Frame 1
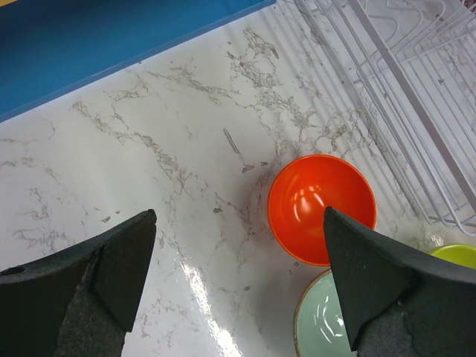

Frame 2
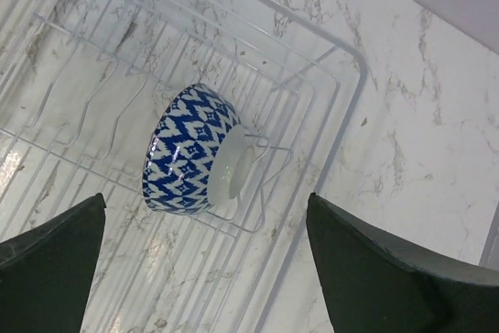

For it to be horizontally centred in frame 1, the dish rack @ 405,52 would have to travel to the left.
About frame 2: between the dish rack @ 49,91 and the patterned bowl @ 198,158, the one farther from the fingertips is the dish rack.
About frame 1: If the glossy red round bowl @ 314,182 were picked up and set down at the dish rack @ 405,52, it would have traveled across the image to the right.
